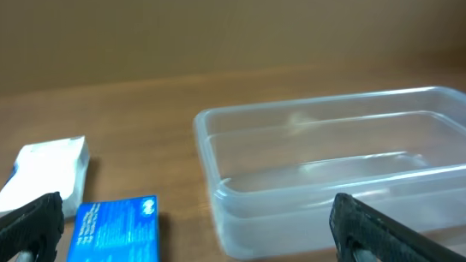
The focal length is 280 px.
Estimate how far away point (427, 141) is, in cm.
36.1
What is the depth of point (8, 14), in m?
0.525
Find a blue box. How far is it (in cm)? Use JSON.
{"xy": [115, 236], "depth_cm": 25.5}
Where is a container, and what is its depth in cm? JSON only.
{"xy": [375, 145], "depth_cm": 37.5}
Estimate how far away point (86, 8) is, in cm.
54.0
